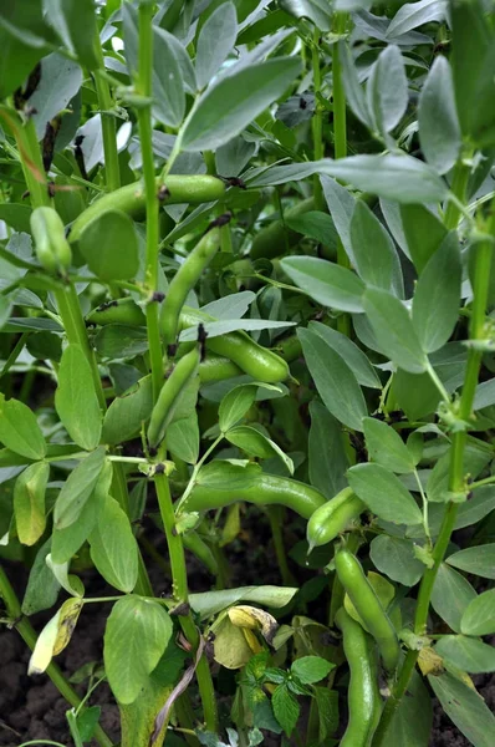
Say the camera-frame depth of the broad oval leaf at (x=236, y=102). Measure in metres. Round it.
0.72
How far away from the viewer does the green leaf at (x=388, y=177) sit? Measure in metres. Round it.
0.67
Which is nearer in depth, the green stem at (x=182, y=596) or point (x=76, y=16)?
point (x=76, y=16)
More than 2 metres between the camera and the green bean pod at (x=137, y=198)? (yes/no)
no
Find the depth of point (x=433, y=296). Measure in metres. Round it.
0.74
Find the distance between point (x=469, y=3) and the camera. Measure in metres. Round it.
0.67
